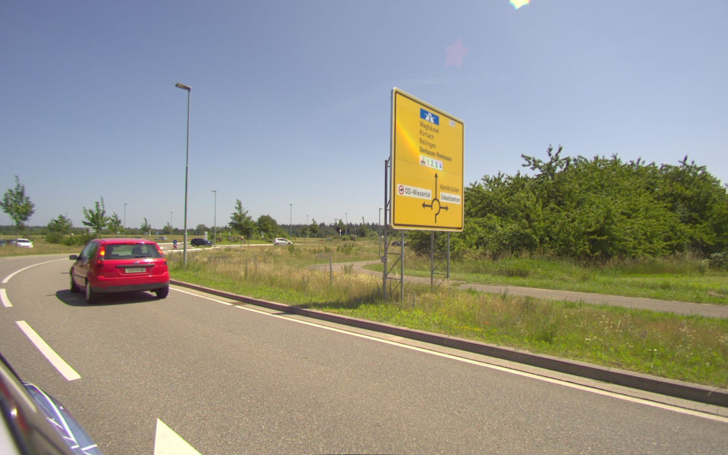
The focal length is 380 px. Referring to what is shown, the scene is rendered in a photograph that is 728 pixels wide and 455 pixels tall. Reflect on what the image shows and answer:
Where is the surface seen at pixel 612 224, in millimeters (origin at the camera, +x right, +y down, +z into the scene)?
(13289, -98, 19752)

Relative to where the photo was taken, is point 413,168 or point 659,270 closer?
point 413,168

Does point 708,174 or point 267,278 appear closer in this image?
point 267,278

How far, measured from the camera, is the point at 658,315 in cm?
849

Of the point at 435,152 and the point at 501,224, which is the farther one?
the point at 501,224

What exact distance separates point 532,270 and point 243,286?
1121 cm

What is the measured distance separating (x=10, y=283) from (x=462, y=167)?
15.5 meters

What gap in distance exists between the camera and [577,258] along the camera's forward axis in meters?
18.2

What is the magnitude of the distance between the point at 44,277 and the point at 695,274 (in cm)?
3186

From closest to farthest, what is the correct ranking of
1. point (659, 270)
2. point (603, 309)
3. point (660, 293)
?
point (603, 309)
point (660, 293)
point (659, 270)

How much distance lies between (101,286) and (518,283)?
13486 millimetres

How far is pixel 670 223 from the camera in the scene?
21382 mm

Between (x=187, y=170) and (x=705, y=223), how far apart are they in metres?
31.0

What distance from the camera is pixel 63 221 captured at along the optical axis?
7369 centimetres

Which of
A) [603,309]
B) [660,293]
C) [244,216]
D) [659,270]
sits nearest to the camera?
[603,309]

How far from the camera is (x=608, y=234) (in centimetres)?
2130

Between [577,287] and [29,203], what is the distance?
49864mm

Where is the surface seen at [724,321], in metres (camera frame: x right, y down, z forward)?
(7.60, 1.92, 7.86)

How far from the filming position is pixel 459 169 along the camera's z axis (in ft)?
33.7

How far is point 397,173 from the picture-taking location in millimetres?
8386

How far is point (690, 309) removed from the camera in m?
9.60

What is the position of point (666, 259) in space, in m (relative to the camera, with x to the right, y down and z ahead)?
(19.93, 2.06, 24.43)

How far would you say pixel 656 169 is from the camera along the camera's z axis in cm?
2898
